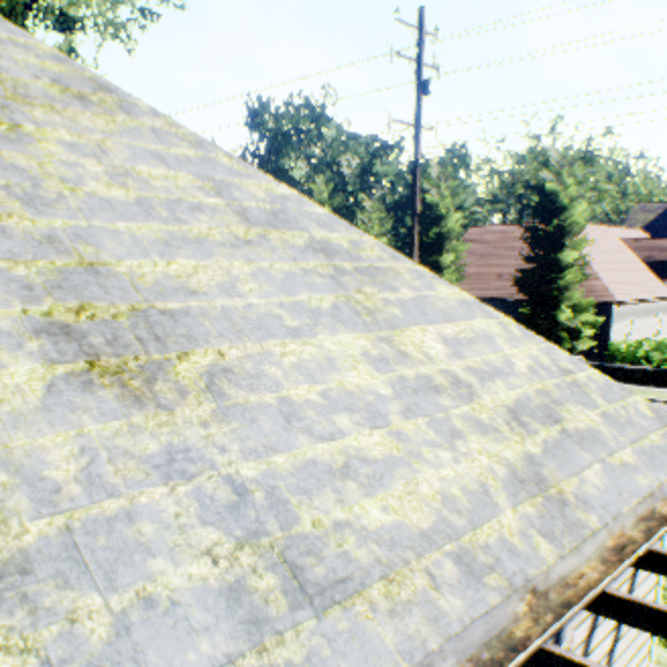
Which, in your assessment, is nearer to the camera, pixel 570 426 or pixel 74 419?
pixel 74 419

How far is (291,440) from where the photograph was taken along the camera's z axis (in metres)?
3.09

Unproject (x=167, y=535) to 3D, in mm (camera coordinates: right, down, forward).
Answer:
(-615, 754, 2301)

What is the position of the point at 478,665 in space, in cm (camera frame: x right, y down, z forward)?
(62, 146, 282)

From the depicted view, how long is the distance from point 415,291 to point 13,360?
3333 millimetres

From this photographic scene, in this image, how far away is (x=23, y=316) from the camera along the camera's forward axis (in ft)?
9.07

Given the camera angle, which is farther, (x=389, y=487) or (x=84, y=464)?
(x=389, y=487)

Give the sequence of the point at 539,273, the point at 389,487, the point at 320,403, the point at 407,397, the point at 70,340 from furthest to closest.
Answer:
the point at 539,273 > the point at 407,397 > the point at 320,403 > the point at 389,487 > the point at 70,340

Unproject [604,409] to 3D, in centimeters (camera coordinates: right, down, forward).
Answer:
(209, 63, 534)

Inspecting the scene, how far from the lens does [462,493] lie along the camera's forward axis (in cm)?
349

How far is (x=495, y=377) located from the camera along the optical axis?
4776mm

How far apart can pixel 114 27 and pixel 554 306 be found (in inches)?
911

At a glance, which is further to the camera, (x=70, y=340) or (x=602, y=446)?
(x=602, y=446)

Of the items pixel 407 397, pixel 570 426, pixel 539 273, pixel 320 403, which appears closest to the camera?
pixel 320 403

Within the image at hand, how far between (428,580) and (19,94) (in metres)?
4.01

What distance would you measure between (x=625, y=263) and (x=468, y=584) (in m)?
42.3

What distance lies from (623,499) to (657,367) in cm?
2863

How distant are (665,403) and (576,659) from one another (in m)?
25.7

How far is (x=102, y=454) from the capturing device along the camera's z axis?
7.95 feet

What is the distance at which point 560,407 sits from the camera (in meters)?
4.94

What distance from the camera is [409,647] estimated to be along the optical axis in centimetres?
251

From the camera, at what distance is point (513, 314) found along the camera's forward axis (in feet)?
124

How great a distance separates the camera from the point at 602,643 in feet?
16.7
